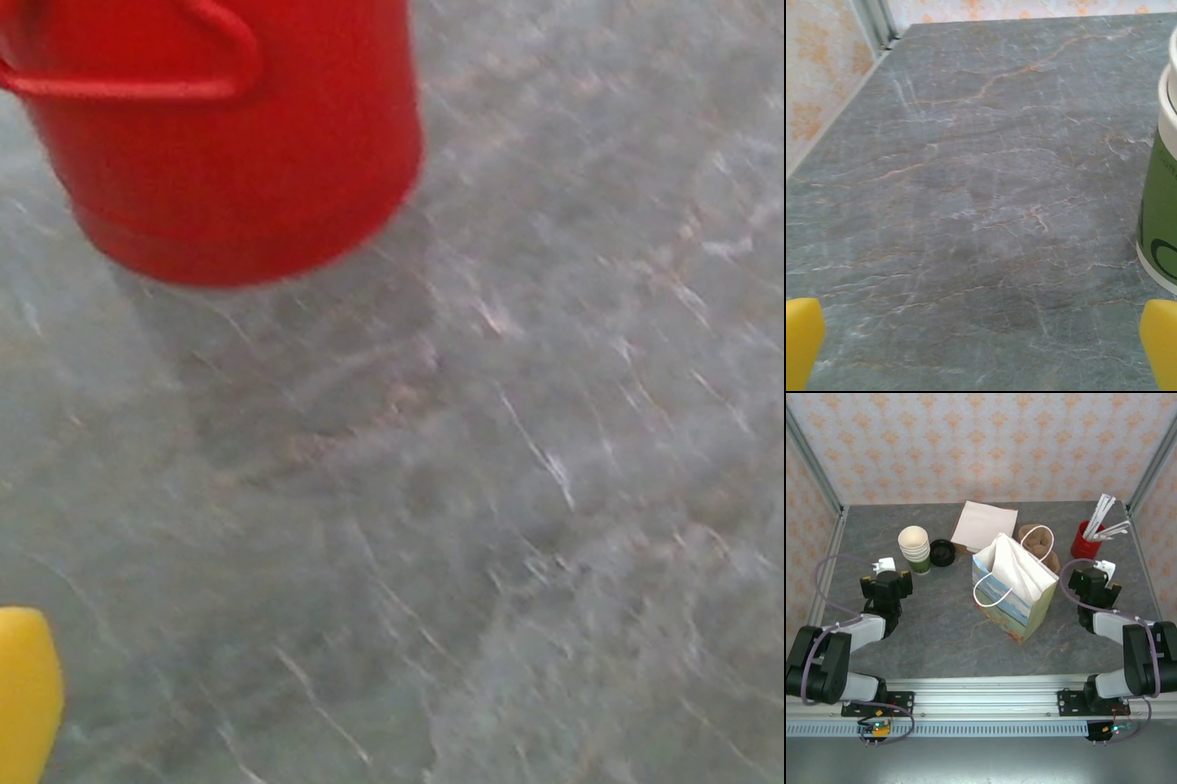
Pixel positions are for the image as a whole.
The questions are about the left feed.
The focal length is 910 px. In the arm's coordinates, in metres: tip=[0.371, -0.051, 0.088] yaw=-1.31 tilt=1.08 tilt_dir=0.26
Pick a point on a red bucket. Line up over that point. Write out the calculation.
Red bucket: pixel (176, 14)
Where the gripper would land: (516, 775)
Gap right in the image: about -0.055 m
Gap up in the image: about 0.099 m
Image right, in the arm's axes = (cos(yaw), sin(yaw)) = (cos(-1.31), sin(-1.31)) = (0.258, -0.966)
Image up, in the arm's axes = (-sin(yaw), cos(yaw)) = (0.966, 0.258)
Move = gap right * image right + gap up * image up = -0.055 * (0.258, -0.966) + 0.099 * (0.966, 0.258) = (0.081, 0.079) m
New position = tip + move = (0.371, -0.051) + (0.081, 0.079) = (0.452, 0.028) m
Length of the move = sqrt(0.081^2 + 0.079^2) = 0.113 m
Lined up before moving (within 0.02 m)? 0.113 >= 0.02, so no
